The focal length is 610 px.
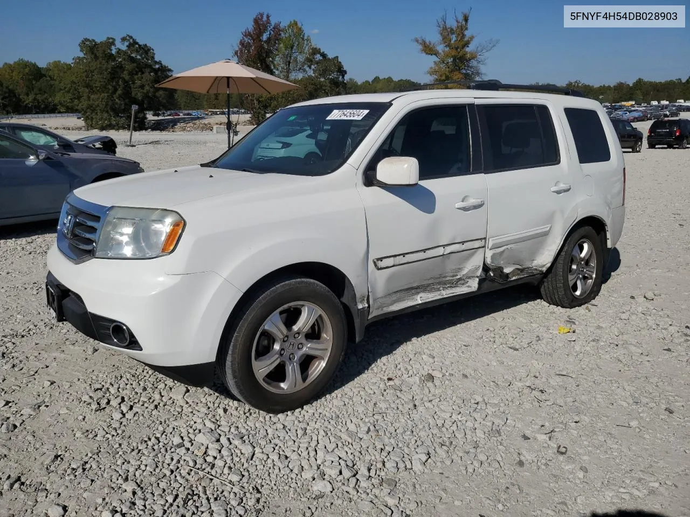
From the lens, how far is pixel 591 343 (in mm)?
4746

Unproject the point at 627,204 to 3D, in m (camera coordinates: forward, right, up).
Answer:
(11.70, 5.45, 1.04)

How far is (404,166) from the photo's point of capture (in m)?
3.59

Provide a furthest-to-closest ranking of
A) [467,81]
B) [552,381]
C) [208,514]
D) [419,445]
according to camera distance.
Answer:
1. [467,81]
2. [552,381]
3. [419,445]
4. [208,514]

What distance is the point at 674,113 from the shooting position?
72312 millimetres

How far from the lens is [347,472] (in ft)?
10.0

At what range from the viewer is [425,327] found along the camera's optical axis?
507cm

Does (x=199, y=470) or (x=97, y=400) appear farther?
(x=97, y=400)

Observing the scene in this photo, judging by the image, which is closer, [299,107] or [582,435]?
[582,435]

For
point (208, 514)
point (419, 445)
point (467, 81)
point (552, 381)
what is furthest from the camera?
point (467, 81)

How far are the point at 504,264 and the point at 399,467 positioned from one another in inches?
83.2

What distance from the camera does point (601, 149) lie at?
558cm

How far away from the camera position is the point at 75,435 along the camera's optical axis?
333cm

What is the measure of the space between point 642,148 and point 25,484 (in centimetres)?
3445

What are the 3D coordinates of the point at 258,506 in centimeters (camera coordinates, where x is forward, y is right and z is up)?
(280, -40, -115)

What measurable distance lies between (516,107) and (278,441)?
3.22 metres

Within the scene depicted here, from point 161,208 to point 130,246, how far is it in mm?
262

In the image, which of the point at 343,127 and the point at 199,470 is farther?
the point at 343,127

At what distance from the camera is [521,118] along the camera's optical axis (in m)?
4.89

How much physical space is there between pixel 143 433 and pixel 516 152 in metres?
3.36

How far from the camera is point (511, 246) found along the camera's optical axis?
15.3ft

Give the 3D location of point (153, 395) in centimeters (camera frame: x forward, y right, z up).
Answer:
(380, -120, -86)

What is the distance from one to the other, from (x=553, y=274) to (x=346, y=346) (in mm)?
2140
